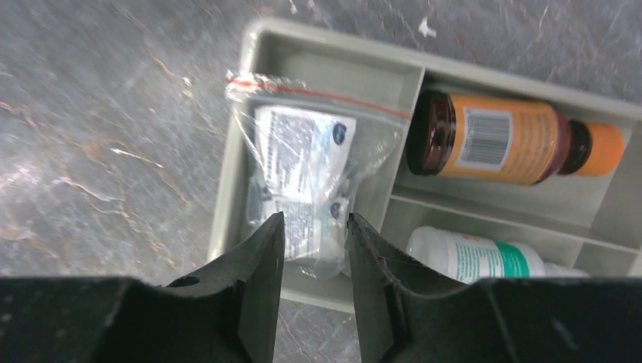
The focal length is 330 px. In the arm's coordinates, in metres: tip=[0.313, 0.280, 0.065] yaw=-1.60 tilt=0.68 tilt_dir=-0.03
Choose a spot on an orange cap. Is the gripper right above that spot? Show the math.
Orange cap: at (607, 143)
Spot straight below the gripper: (316, 201)
Offset right in the picture ≈ 0.143 m
Offset up in the picture ≈ 0.034 m
Picture right, in the arm's axes = (cos(yaw), sin(yaw)) = (cos(-1.60), sin(-1.60)) = (-0.029, -1.000)
Picture up, in the arm's axes = (-sin(yaw), cos(yaw)) = (1.000, -0.029)
Move = offset right * picture right + offset up * picture up = 0.143 * (-0.029, -1.000) + 0.034 * (1.000, -0.029) = (0.030, -0.144) m
New position = tip + move = (0.313, 0.280) + (0.030, -0.144) = (0.343, 0.136) m
Distance to move = sqrt(0.030^2 + (-0.144)^2) = 0.147 m
Lined up (within 0.02 m)? 0.147 >= 0.02, so no
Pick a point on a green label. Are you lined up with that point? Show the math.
Green label: at (515, 266)
Spot straight below the gripper: (316, 201)
Offset right in the picture ≈ 0.105 m
Offset up in the picture ≈ -0.031 m
Picture right, in the arm's axes = (cos(yaw), sin(yaw)) = (cos(-1.60), sin(-1.60)) = (-0.029, -1.000)
Picture up, in the arm's axes = (-sin(yaw), cos(yaw)) = (1.000, -0.029)
Move = offset right * picture right + offset up * picture up = 0.105 * (-0.029, -1.000) + (-0.031) * (1.000, -0.029) = (-0.034, -0.104) m
New position = tip + move = (0.313, 0.280) + (-0.034, -0.104) = (0.279, 0.176) m
Distance to move = sqrt((-0.034)^2 + (-0.104)^2) = 0.109 m
Lined up (within 0.02 m)? 0.109 >= 0.02, so no
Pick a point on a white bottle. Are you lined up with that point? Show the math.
White bottle: at (466, 257)
Spot straight below the gripper: (316, 201)
Offset right in the picture ≈ 0.079 m
Offset up in the picture ≈ -0.027 m
Picture right, in the arm's axes = (cos(yaw), sin(yaw)) = (cos(-1.60), sin(-1.60)) = (-0.029, -1.000)
Picture up, in the arm's axes = (-sin(yaw), cos(yaw)) = (1.000, -0.029)
Move = offset right * picture right + offset up * picture up = 0.079 * (-0.029, -1.000) + (-0.027) * (1.000, -0.029) = (-0.029, -0.078) m
New position = tip + move = (0.313, 0.280) + (-0.029, -0.078) = (0.284, 0.202) m
Distance to move = sqrt((-0.029)^2 + (-0.078)^2) = 0.083 m
Lined up (within 0.02 m)? 0.083 >= 0.02, so no
